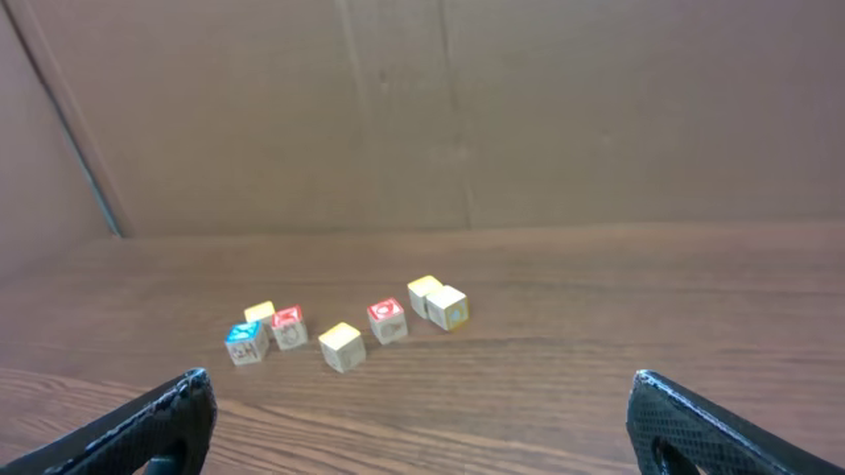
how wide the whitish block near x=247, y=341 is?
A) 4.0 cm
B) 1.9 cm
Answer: A)
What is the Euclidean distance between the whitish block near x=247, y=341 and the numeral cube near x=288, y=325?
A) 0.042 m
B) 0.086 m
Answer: A)
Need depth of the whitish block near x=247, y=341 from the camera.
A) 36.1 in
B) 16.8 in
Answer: B)
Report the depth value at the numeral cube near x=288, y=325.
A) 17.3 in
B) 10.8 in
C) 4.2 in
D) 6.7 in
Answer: A)
